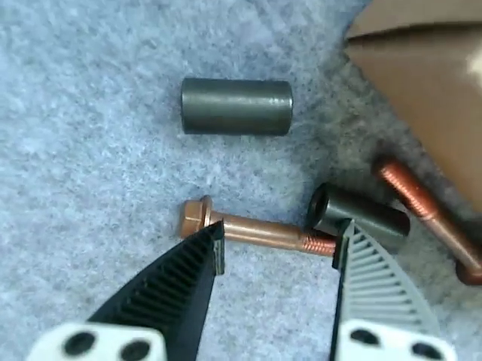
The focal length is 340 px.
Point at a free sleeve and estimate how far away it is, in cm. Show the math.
Location: (235, 107)
Endpoints: (180, 106), (292, 108)
Span in the image = √((292 − 180)² + (108 − 106)²) = 112 px
Actual span ≈ 3.3 cm
Depth = focal length × actual span / span in the image = 340 × 3.3 / 112 = 10.0 cm
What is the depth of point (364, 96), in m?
0.118
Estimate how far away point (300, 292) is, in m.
0.144
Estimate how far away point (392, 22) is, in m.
0.079
